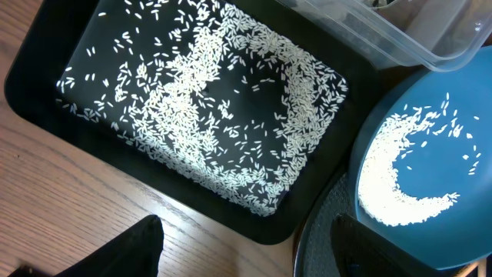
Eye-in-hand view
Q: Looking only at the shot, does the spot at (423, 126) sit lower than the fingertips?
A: No.
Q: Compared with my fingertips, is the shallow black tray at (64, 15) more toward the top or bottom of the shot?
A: The shallow black tray at (64, 15) is nearer the top of the shot than the fingertips.
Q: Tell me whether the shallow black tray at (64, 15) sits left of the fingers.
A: yes
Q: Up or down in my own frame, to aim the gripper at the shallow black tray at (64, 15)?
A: It's up.
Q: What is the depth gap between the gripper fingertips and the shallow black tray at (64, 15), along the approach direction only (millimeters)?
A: Approx. 165 millimeters.
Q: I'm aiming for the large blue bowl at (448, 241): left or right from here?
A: Right, judging by the image.
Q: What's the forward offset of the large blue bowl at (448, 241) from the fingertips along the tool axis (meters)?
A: About 0.122 meters.
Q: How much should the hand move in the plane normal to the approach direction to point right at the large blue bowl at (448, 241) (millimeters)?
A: It's 217 millimeters right and 145 millimeters down in the gripper's frame.
